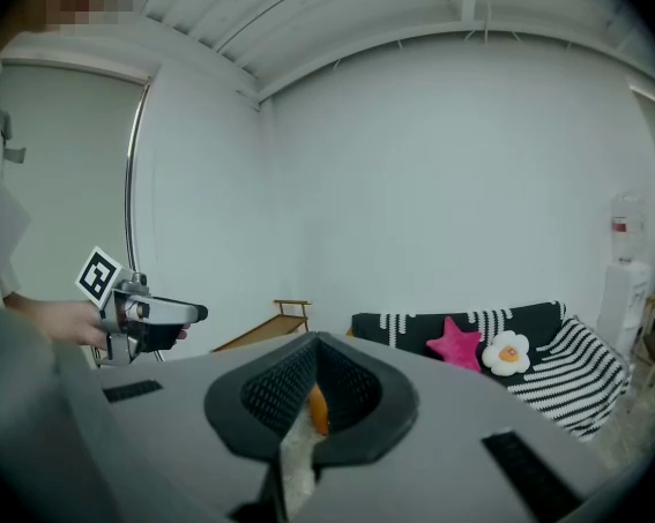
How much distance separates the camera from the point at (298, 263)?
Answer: Approx. 145 centimeters.
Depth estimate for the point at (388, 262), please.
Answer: Approx. 116 centimeters.
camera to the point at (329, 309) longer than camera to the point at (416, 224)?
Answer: Yes.
